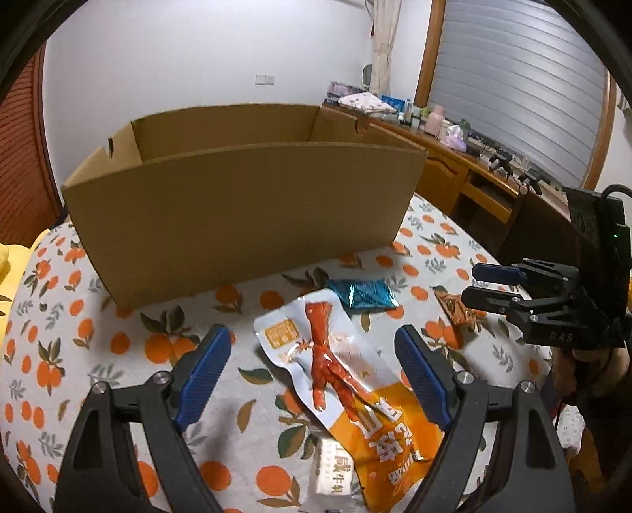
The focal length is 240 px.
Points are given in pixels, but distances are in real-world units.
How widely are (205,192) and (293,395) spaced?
0.470ft

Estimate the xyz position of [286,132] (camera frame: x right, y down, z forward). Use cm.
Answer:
(-4.6, -21.0, 35.4)

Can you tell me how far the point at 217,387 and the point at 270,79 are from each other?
2200 millimetres

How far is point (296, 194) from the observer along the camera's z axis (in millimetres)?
172

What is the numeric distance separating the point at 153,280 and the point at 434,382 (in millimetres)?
193

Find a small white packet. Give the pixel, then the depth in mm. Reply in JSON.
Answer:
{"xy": [332, 470], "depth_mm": 99}

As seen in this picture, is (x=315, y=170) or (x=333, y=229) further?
(x=333, y=229)

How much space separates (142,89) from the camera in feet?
3.630

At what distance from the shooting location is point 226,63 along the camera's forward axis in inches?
52.25

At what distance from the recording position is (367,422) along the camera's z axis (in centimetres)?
12.5

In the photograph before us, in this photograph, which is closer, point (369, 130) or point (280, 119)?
point (369, 130)

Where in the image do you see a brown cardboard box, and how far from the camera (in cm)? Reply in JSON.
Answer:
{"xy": [245, 205], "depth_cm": 15.9}

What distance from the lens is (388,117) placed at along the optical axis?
149.3cm

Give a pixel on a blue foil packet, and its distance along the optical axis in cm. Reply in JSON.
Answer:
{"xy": [363, 294], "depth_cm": 21.1}

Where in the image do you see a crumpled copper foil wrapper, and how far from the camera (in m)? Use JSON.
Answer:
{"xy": [454, 310], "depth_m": 0.221}

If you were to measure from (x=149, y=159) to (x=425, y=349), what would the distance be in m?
0.389

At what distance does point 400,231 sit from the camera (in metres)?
0.318

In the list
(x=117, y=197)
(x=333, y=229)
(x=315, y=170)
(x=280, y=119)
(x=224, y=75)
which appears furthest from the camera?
(x=224, y=75)

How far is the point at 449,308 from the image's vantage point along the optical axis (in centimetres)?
22.2

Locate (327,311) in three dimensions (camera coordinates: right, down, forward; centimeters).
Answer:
(1.0, 3.7, 17.9)

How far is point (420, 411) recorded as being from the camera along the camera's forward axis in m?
0.128
